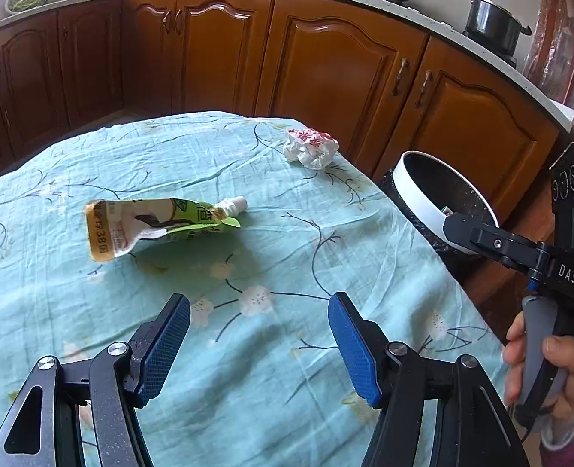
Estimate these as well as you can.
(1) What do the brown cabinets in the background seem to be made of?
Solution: The brown cabinets seem to be made of wood.
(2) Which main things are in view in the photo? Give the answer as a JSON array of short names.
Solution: ["flattened pouch with a white cap", "crumpled red and white wrapper", "table with a light blue floral cloth", "wooden cabinets", "dark pot", "round bin with a white rim", "black gripper jaws", "hand holding a black device"]
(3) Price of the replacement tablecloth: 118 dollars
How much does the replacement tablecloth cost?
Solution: 118 dollars
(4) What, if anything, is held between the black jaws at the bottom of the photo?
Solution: The jaws are open and are not holding anything.
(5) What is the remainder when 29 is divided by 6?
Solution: 5
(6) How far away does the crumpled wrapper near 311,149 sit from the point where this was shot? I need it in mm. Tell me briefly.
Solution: The range from the camera to the crumpled wrapper near 311,149 is 298 millimeters.
